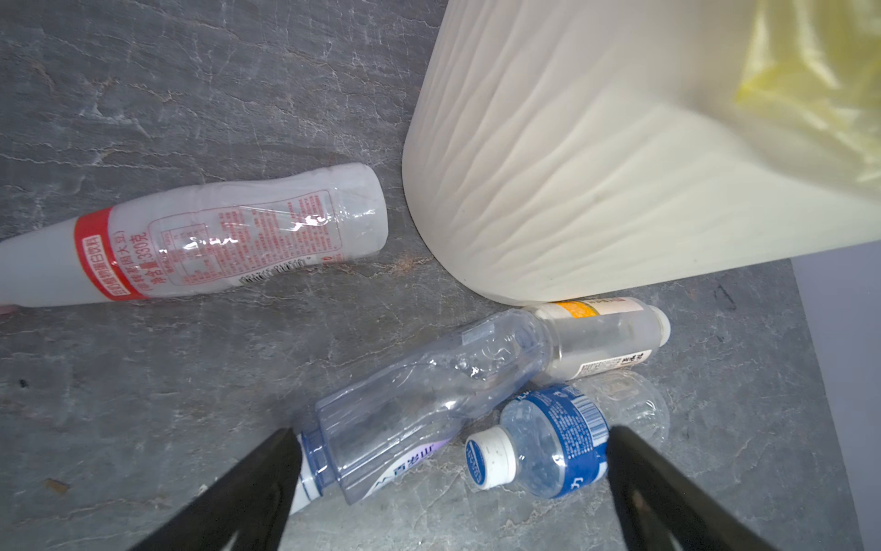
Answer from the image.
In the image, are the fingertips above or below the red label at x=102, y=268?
The fingertips appear below the red label at x=102, y=268 in the image.

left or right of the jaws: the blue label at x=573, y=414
That's right.

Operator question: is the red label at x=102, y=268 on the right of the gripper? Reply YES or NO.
NO

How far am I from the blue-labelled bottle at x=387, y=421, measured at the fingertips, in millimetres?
The blue-labelled bottle at x=387, y=421 is 82 millimetres away.

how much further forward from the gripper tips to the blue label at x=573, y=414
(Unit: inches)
Around 3.3 inches forward.

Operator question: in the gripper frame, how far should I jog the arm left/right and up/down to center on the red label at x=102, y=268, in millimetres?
To center the red label at x=102, y=268 on the tool axis, the gripper moves 161 millimetres left and 23 millimetres up.

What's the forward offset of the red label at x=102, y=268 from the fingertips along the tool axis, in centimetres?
7.2 centimetres along the approach axis.

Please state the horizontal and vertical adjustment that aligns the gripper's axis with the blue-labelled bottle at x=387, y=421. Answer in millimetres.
Move 31 millimetres left and 54 millimetres down.

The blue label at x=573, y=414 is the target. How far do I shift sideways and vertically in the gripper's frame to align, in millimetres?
It's 88 millimetres right and 87 millimetres down in the gripper's frame.

